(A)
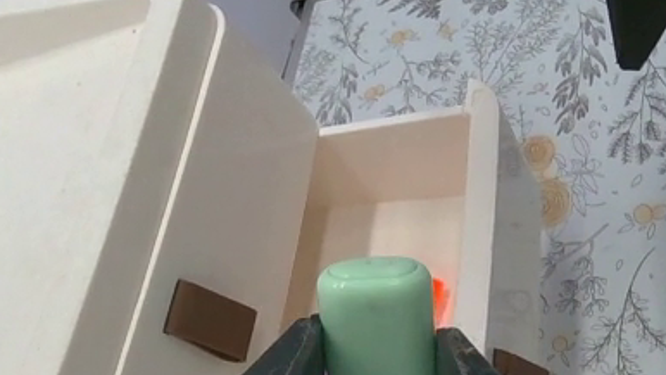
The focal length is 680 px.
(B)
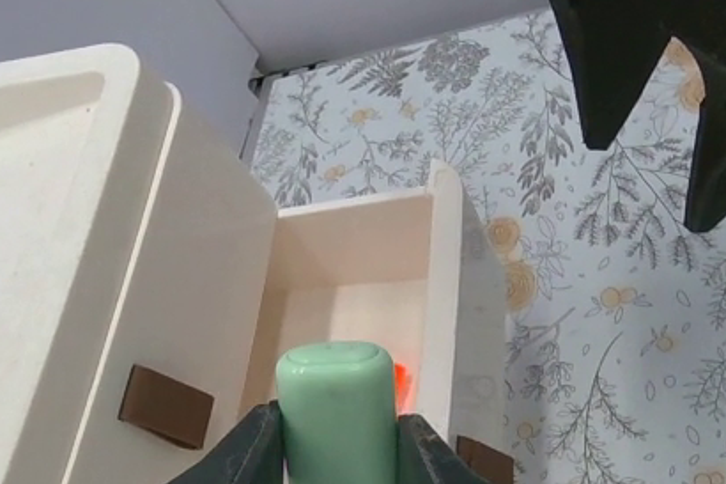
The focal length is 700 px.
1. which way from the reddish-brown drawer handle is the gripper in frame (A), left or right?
Right.
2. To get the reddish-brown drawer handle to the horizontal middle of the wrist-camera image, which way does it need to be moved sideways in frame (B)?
Right.
